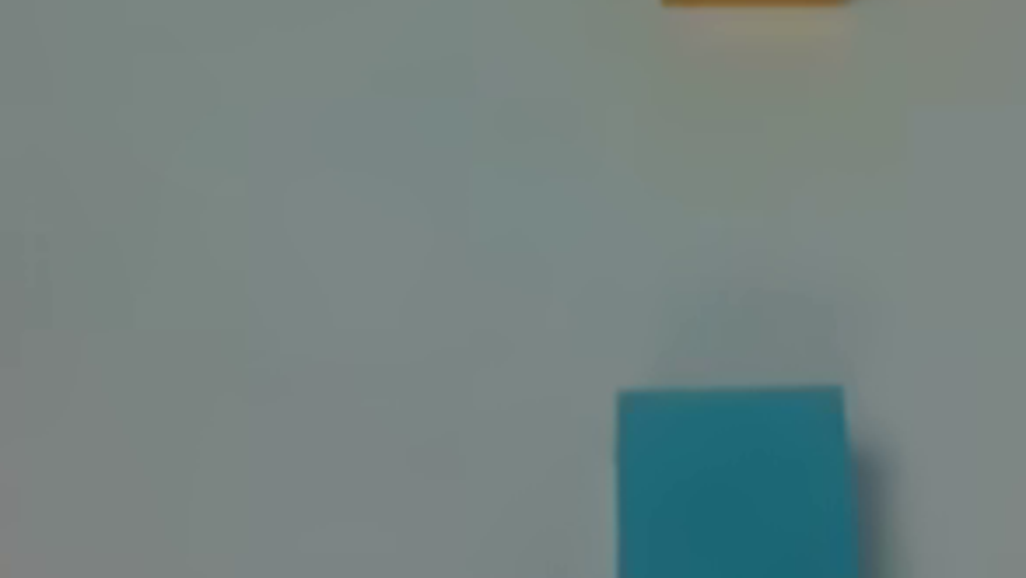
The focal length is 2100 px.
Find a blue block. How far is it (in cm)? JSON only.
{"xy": [733, 478], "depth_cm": 33.3}
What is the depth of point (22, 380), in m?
0.395
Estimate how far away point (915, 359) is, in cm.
37.4
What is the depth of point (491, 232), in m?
0.399
